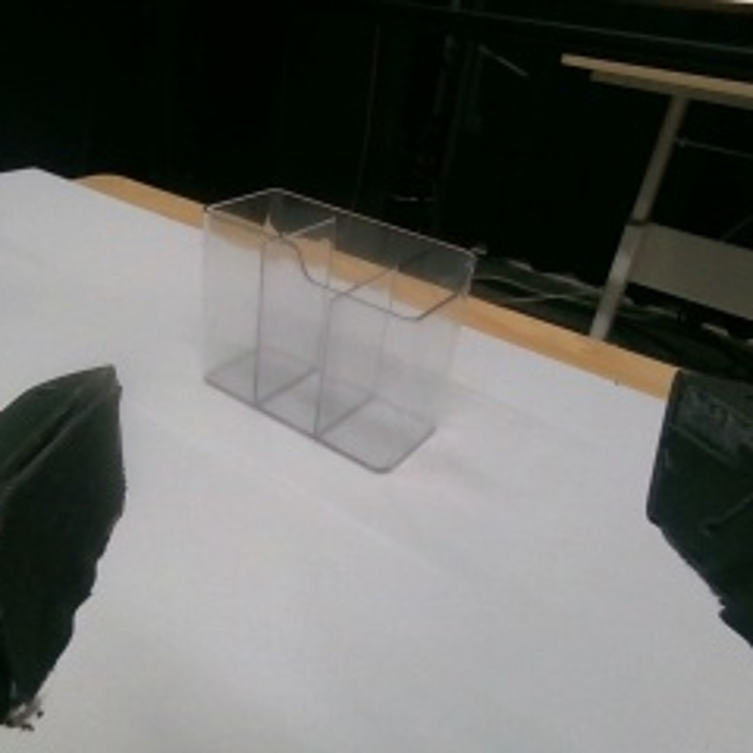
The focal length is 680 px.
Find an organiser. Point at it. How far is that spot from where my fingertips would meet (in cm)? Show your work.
Where the fingertips would meet: at (372, 415), depth ≈ 11.2 cm
Organiser: at (331, 321), depth ≈ 31.5 cm
Ahead = object depth − fingertip depth = 31.5 − 11.2 = 20.3 cm
Right of the fingertips ≈ -0.3 cm
Down from the fingertips ≈ -3.1 cm
Distance = √(ahead² + right² + down²) = √(20.3² + (-0.3)² + (-3.1)²) = 20.5 cm
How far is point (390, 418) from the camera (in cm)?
31.8
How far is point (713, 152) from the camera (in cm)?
161.5
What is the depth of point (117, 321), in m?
0.441
